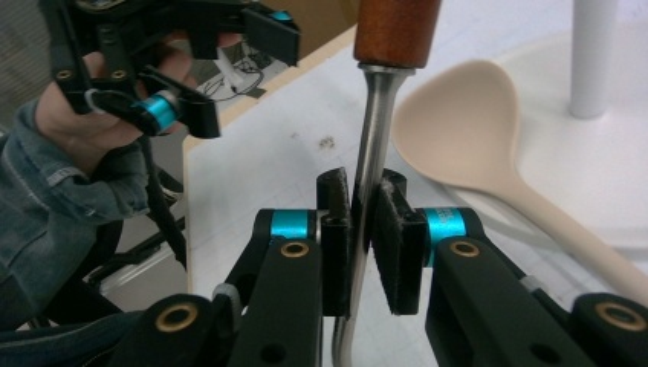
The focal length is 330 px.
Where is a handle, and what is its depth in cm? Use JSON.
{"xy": [396, 22], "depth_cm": 7.6}
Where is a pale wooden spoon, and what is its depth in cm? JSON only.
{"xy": [457, 116], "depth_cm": 22.3}
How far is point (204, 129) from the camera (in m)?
0.16
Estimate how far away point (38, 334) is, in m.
0.33
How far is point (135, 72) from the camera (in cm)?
17.9
